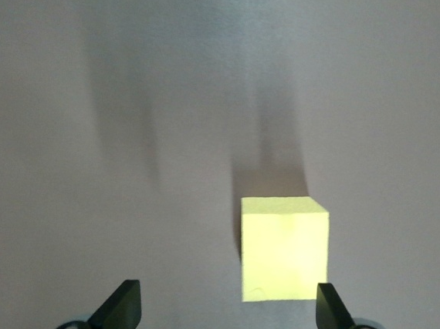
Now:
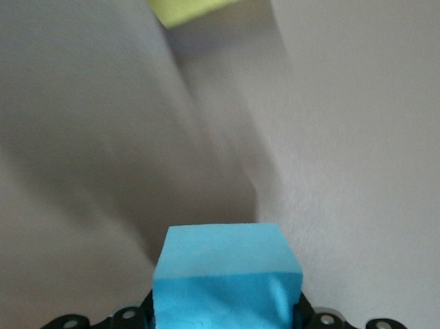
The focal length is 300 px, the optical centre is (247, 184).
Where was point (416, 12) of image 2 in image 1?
[388, 303]
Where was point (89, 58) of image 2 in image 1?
[192, 267]
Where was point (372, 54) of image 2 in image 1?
[355, 317]
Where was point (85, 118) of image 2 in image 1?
[174, 296]
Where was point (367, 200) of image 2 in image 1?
out of view
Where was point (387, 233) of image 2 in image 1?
out of view
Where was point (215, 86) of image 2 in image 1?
[257, 304]
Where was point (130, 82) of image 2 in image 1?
[209, 286]
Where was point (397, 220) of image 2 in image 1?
out of view
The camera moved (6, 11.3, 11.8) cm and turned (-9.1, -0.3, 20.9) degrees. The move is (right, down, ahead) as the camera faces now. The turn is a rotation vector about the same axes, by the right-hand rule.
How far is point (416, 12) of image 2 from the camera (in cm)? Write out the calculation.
In image 1: (388, 303)
Lens distortion: small
With the camera's turn undone = (388, 303) rotated by (9.1, 0.3, -20.9) degrees = (409, 197)
Shift in y = 197 - 12 = 185 px
Pixels from centre = 197 - 184 = 13 px
Depth = (focal length * move down - pixels from centre * move ahead) / shift = (300 * 11.3 - 13 * 11.8) / 185 = (3390 - 153.4) / 185 = 3236.6 / 185 = 17.5 cm
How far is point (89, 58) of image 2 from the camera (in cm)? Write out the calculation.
In image 1: (192, 267)
Lens distortion: small
With the camera's turn undone = (192, 267) rotated by (9.1, 0.3, -20.9) degrees = (219, 232)
Shift in y = 232 - 58 = 174 px
Pixels from centre = 232 - 184 = 48 px
Depth = (focal length * move down - pixels from centre * move ahead) / shift = (300 * 11.3 - 48 * 11.8) / 174 = (3390 - 566.4) / 174 = 2823.6 / 174 = 16.2 cm
